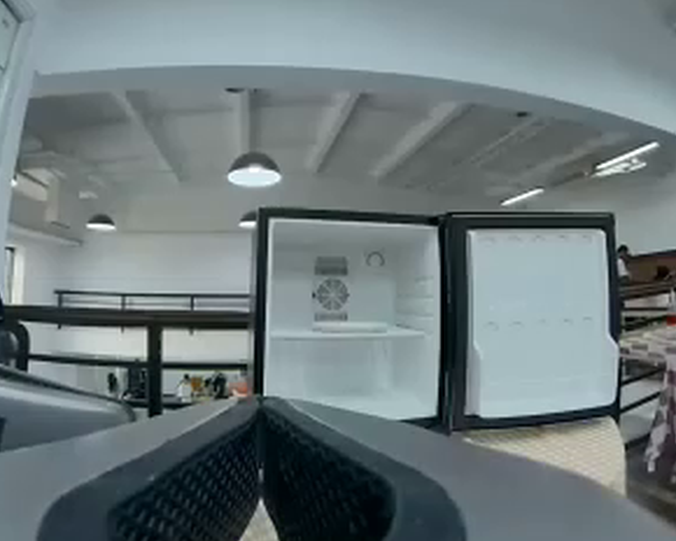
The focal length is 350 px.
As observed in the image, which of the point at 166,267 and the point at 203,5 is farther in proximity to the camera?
the point at 166,267

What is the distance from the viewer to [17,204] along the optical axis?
3.355 metres

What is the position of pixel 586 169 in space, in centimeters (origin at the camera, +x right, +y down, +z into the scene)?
(365.5, -135.7, 465.6)

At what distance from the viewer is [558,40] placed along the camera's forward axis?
1924 millimetres

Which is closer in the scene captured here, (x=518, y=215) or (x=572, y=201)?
(x=518, y=215)

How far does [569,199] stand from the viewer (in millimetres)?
5042

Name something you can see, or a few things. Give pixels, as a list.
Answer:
- fridge (336, 320)

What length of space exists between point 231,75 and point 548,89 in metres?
1.834

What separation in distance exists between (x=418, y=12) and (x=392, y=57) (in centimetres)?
38.6

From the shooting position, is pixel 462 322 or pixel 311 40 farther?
pixel 311 40

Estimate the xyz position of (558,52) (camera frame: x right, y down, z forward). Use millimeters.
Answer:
(1480, -1334, 1915)

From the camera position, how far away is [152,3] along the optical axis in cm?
134.9

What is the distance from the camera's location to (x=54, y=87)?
1287 mm

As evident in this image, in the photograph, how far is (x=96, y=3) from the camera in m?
1.272

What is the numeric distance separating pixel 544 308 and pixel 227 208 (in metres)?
4.112

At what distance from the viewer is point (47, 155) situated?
3.033 metres

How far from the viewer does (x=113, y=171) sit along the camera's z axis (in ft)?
12.341

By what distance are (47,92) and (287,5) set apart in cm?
136.3
